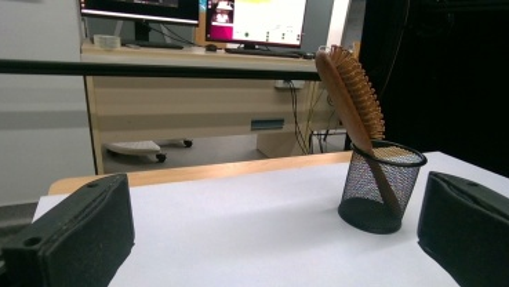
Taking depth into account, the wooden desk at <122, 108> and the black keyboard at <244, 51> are 30.0 in apart.
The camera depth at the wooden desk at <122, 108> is 54.2 in.
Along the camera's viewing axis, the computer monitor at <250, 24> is 69.2 in out.
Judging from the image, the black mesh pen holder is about 4.9 in long.
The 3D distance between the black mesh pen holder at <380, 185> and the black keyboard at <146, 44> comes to 57.8 in.
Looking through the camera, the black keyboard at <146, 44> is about 59.4 in away.
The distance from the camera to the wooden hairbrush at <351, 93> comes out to 12.7 in.
